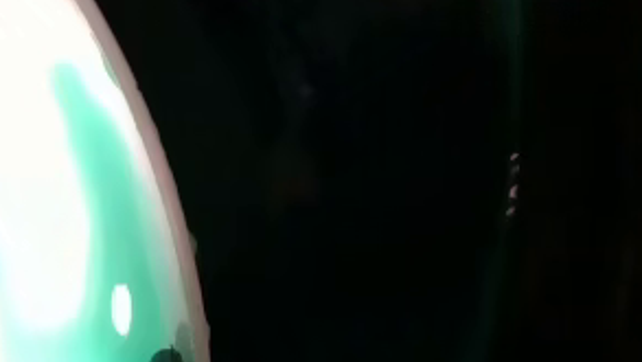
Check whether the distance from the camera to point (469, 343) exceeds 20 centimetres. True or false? False.
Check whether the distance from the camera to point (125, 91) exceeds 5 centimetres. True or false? True.
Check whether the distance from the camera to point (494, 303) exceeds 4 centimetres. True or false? True.
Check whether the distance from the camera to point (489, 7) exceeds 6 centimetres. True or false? True.
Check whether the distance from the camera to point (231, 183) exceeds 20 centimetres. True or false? False.
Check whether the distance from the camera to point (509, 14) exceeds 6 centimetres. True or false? True.
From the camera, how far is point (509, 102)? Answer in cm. Approximately 9.1 centimetres.
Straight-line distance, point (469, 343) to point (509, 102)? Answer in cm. Approximately 3.1 centimetres.
